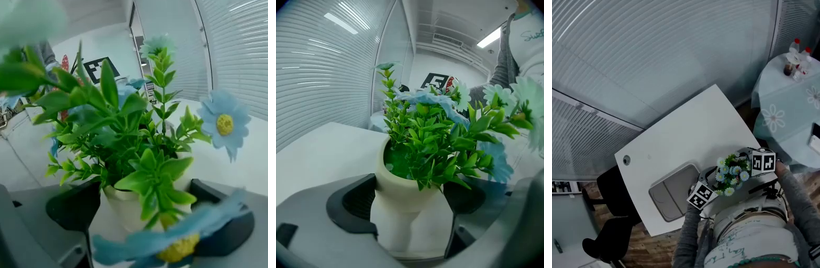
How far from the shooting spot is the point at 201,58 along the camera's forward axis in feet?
1.501

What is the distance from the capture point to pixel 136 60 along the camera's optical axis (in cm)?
209.5

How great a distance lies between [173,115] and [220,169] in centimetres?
31.4

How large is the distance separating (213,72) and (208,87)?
0.107 m

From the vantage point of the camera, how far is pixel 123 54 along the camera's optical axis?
2015 millimetres

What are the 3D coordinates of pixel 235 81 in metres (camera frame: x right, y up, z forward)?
(0.481, 0.250, 0.318)

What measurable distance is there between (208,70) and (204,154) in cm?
54.9

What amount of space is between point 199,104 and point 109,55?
8.025 ft

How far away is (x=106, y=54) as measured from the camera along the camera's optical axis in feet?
6.498

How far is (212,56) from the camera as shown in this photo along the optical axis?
0.381 meters

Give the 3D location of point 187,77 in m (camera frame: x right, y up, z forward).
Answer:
(0.413, 0.449, 0.672)

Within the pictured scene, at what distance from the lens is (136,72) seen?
2.210 m

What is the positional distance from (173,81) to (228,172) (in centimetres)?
101.5

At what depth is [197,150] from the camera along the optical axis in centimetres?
20.1

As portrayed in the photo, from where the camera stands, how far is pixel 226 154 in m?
0.160

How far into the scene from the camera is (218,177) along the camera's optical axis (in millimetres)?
130

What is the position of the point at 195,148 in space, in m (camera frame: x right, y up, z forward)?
(0.140, -0.034, 0.208)

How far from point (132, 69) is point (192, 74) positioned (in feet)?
6.456
